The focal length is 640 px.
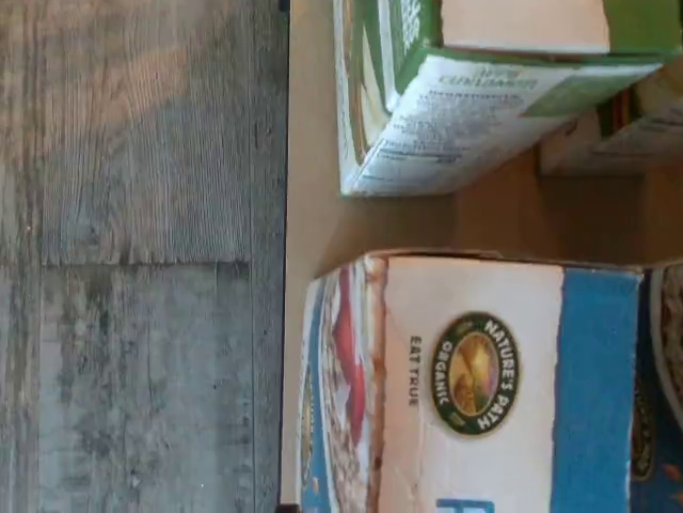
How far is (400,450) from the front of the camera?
14.8 centimetres

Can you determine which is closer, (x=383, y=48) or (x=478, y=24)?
(x=478, y=24)

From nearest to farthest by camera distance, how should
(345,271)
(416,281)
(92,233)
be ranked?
(416,281) → (345,271) → (92,233)

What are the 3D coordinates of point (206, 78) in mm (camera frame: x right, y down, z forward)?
(-96, -125, 429)

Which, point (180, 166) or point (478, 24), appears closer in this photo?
point (478, 24)

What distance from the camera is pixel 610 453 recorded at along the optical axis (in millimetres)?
150

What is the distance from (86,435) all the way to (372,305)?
32.4cm

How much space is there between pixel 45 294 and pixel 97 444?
0.327ft

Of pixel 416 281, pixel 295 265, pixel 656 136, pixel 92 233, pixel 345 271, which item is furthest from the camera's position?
pixel 92 233

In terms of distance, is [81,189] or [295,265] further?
[81,189]

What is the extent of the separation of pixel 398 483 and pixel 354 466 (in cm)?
2.9

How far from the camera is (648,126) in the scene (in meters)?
0.26

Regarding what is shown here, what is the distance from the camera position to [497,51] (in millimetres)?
152

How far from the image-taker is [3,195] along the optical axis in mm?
414

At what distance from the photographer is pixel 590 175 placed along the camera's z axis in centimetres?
35.8

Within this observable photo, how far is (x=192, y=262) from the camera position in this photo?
41.8 centimetres

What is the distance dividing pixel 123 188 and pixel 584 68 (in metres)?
0.33

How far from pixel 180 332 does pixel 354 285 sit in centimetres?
27.3

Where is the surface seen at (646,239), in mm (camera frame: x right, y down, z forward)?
(166, -16, 363)

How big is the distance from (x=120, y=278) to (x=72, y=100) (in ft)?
0.39

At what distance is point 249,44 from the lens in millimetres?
433

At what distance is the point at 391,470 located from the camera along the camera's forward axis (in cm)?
14.7

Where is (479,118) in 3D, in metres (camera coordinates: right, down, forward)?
(0.039, -0.046, 0.197)
